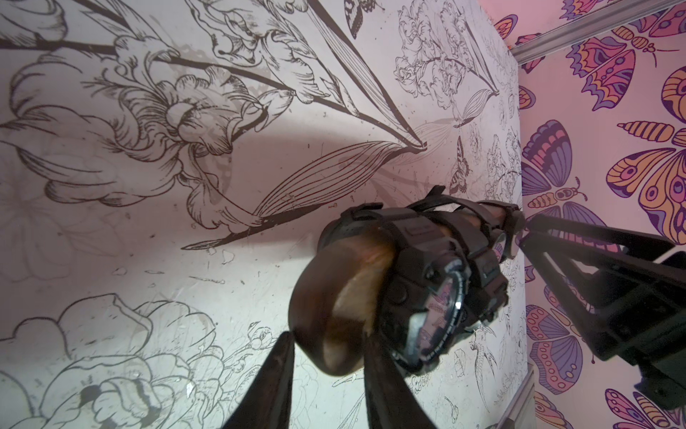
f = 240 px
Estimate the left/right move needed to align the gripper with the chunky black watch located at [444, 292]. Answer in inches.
1.8in to the right.
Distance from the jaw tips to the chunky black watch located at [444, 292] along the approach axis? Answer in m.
Approximately 0.010m.
